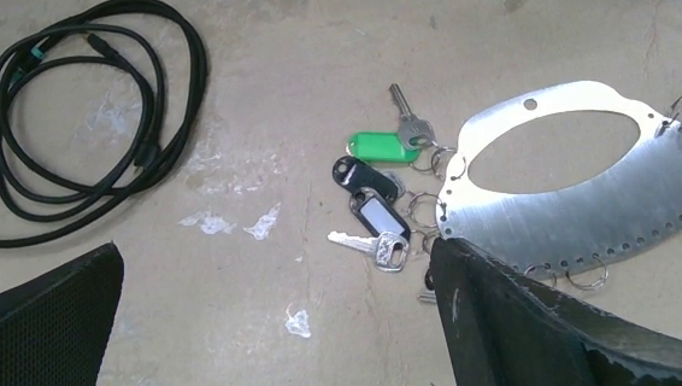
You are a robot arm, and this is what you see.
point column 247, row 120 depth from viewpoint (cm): 37.8
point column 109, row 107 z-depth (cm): 39.3
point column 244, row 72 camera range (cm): 38.8
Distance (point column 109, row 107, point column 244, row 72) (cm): 11.1
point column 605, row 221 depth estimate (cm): 33.5
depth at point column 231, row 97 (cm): 38.4
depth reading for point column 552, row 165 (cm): 34.7
